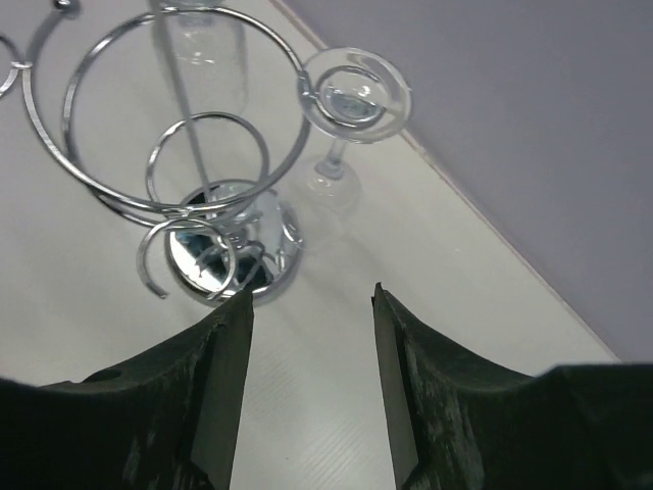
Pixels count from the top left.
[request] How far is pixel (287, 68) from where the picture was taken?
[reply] 540 millimeters, roughly.
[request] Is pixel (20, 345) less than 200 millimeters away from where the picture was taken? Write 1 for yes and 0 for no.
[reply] 0
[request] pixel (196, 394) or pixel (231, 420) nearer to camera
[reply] Looks like pixel (196, 394).
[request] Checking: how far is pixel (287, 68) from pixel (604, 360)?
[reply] It's about 534 millimeters.
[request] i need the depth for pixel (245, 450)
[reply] I'd say 371 millimeters.
